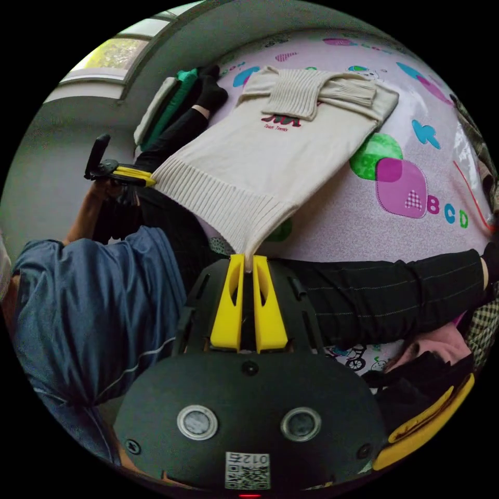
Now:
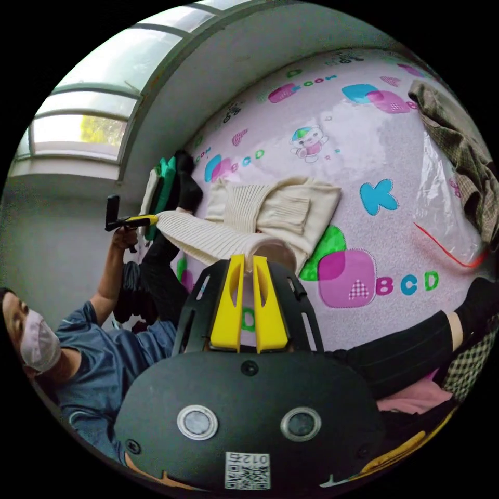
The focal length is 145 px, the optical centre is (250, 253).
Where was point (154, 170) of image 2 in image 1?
[169, 77]
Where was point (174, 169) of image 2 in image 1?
[196, 75]
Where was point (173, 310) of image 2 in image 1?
[167, 214]
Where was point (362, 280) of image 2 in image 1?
[417, 192]
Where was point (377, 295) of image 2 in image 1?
[427, 211]
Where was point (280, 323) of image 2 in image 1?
on the gripper
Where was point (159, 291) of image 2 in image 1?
[152, 192]
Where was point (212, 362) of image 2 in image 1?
on the gripper
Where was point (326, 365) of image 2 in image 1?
on the gripper
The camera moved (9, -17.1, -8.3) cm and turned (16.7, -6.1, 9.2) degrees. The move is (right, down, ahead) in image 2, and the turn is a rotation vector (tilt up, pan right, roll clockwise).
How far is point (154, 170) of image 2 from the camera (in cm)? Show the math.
Match in image 1: (169, 77)
Lens distortion: too large to triangulate
Depth by eye ≈ 63.1 cm
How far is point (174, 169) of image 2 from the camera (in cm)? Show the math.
Match in image 1: (196, 75)
Lens distortion: too large to triangulate
Depth by eye ≈ 61.2 cm
